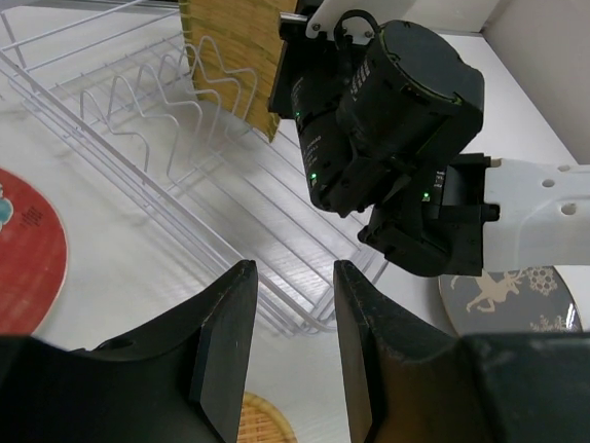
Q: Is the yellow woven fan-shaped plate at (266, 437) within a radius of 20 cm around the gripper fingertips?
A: No
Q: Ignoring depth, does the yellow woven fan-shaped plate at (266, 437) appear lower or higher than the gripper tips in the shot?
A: Lower
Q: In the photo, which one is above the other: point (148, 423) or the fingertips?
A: The fingertips
